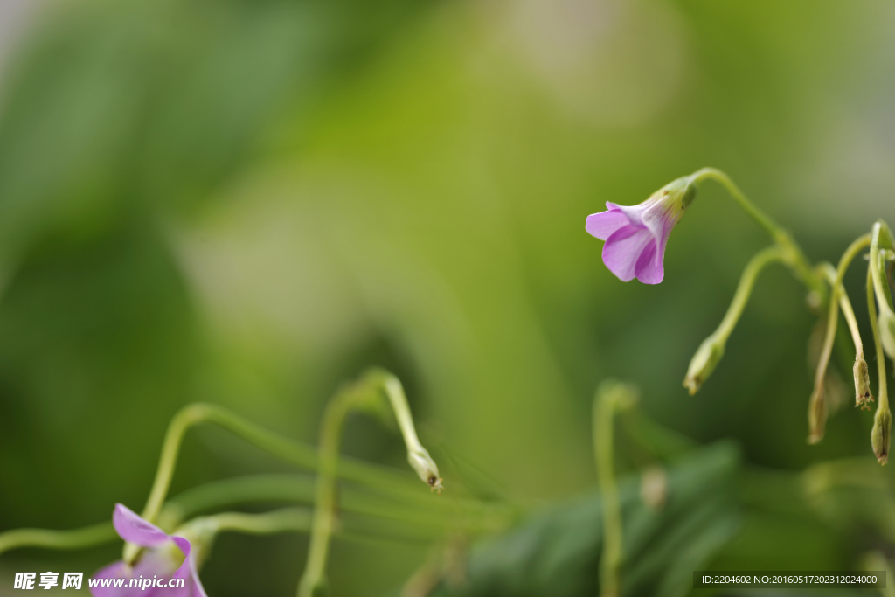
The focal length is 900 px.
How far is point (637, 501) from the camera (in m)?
0.161
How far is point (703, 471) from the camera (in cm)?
16.2
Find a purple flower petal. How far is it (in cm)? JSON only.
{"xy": [626, 251], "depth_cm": 11.1}
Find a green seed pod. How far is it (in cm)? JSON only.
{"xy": [704, 364], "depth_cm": 11.5}
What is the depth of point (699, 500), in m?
0.159
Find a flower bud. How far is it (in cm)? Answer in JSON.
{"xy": [862, 383], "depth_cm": 10.1}
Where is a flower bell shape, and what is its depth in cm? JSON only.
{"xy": [641, 231], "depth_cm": 11.1}
